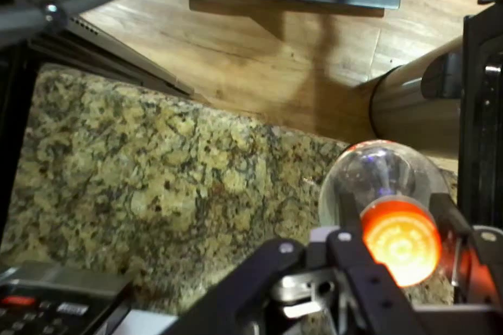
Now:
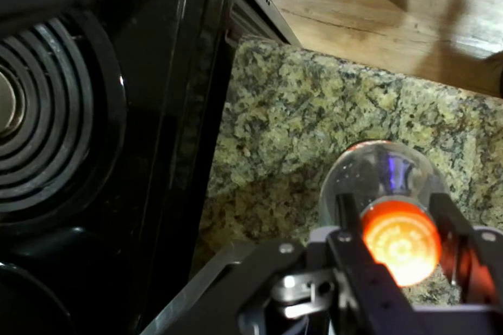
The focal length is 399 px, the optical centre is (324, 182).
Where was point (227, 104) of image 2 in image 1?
[28, 129]
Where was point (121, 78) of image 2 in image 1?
out of view
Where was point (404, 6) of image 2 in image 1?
[281, 36]
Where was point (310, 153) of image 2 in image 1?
[115, 175]
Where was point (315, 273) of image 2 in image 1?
on the gripper
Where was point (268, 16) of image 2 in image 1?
[98, 45]
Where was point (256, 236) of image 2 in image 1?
[62, 257]
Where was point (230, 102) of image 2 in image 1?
[31, 127]
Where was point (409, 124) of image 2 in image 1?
[207, 148]
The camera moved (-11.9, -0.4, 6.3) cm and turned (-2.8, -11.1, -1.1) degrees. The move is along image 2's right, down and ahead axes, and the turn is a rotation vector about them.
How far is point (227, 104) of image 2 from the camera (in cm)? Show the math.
Match in image 1: (28, 129)
Lens distortion: small
Corrected for the turn = (28, 129) rotated by (2.8, 11.1, 1.1) degrees = (133, 112)
Parallax in x = 133 - 227 = -94 px
Pixels from centre = 133 - 324 = -191 px
Depth = (focal length * move right - pixels from centre * move ahead) / parallax = (399 * (-11.9) - (-191) * 6.3) / (-94) = (-4748.1 - (-1203.3)) / (-94) = -3544.8 / (-94) = 37.7 cm
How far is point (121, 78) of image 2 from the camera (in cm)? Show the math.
Match in image 1: out of view, so can't triangulate
Estimated depth: about 32.7 cm
